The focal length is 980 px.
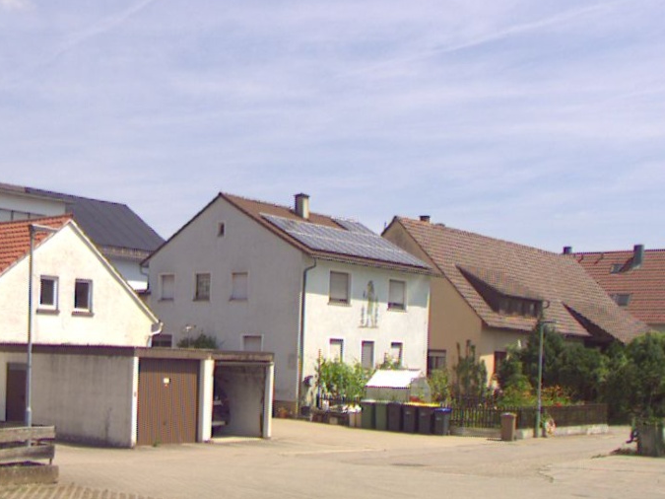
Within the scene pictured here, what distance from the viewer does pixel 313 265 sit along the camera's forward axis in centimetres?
4160

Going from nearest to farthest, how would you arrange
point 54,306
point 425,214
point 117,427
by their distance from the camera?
1. point 117,427
2. point 54,306
3. point 425,214

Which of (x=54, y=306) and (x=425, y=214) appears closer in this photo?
(x=54, y=306)

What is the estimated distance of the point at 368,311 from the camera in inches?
1775

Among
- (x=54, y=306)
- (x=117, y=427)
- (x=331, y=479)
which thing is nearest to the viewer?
(x=331, y=479)

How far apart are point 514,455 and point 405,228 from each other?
99.0ft

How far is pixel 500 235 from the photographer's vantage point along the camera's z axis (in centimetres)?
6773

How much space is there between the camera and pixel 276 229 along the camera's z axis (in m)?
41.7

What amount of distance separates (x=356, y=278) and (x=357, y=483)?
2655 centimetres

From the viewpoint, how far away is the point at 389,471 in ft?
68.0

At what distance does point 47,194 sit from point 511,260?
31281 millimetres

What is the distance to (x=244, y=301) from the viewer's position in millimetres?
42376

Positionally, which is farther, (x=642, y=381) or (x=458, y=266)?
(x=458, y=266)

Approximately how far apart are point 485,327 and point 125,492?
41.3 m

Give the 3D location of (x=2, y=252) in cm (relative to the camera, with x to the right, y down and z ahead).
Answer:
(-1005, -4, 2915)

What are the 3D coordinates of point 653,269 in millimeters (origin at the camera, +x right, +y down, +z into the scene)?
(24641, 1900, 86831)

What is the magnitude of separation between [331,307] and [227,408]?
14334 mm

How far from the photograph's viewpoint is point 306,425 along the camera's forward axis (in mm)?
36827

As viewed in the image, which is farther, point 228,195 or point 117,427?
point 228,195

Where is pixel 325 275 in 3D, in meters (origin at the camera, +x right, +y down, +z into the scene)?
(-0.35, 1.07, 42.35)

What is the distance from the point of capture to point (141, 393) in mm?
24645

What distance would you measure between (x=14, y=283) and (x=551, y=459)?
1561cm

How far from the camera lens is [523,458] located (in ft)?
88.4
